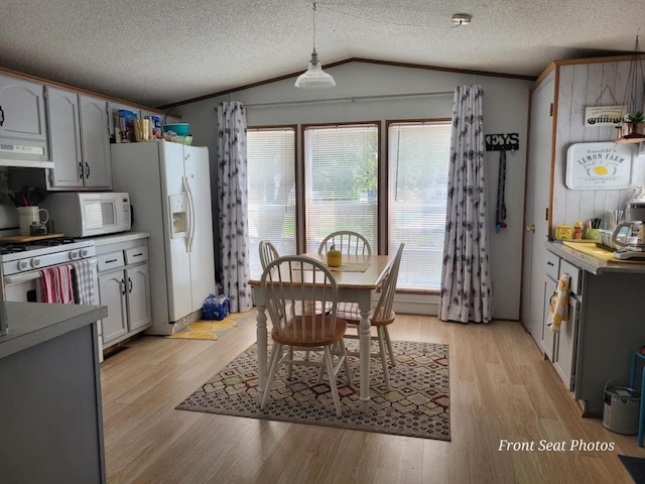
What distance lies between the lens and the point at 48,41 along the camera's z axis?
9.79ft

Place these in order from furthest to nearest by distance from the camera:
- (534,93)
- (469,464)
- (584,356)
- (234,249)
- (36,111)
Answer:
(234,249) → (534,93) → (36,111) → (584,356) → (469,464)

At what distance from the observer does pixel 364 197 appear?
186 inches

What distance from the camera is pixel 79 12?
2691 millimetres

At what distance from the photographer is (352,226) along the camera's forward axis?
15.8 feet

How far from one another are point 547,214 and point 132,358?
343 centimetres

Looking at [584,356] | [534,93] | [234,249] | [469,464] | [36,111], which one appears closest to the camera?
[469,464]

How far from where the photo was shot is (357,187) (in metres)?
4.73

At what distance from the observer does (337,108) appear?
15.4ft

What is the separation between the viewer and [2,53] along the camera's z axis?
3.05 metres

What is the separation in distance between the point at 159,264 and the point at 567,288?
10.7 feet

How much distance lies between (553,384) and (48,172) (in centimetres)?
391

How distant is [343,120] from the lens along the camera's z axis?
470 centimetres

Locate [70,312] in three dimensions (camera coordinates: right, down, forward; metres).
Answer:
(-0.78, 0.22, 1.41)

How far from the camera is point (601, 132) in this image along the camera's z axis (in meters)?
3.24

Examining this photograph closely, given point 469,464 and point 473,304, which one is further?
point 473,304

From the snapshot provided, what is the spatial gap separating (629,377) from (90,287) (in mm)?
3557

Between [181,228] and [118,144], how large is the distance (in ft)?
3.01

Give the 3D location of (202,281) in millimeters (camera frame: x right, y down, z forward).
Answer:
(-1217, 402, 4582)

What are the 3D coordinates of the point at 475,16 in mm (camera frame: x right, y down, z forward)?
(1007, -1486, 2990)

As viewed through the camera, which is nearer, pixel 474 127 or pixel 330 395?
pixel 330 395

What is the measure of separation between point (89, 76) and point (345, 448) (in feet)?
11.2

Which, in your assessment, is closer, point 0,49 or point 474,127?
point 0,49
